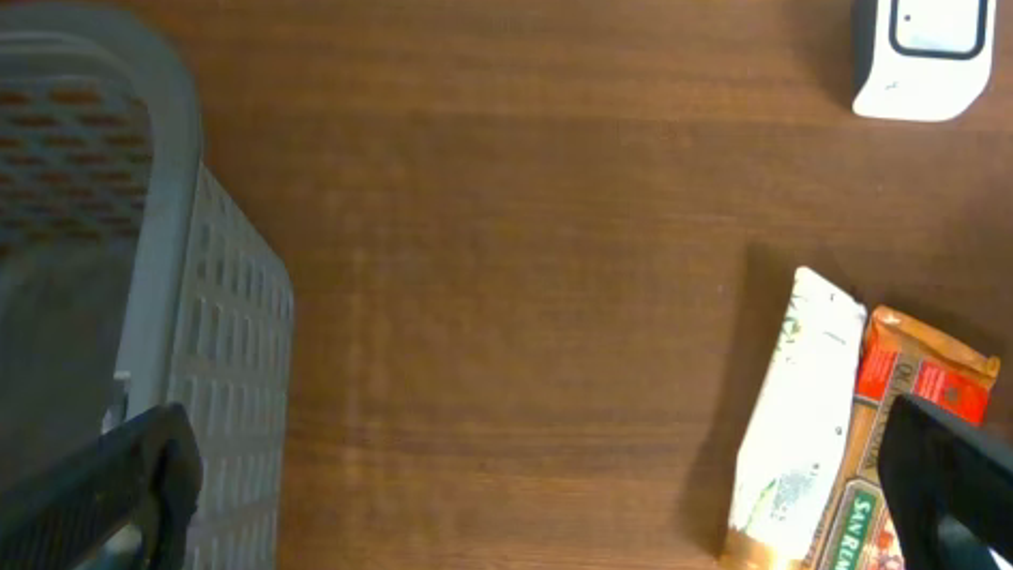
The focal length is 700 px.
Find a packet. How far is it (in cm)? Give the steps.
Pixel: (802, 416)
Opposite edges: (752, 415), (844, 444)
Apparent span = sqrt((844 - 752)^2 + (444 - 415)^2) = 96 px
Real span ≈ 6.2 cm
Depth = focal length * real span / apparent span = 700 * 6.2 / 96 = 45.2 cm
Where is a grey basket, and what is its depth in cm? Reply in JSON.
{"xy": [73, 279], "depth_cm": 52.8}
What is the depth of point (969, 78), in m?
0.528
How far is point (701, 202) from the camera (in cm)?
56.3
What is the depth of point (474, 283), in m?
0.543
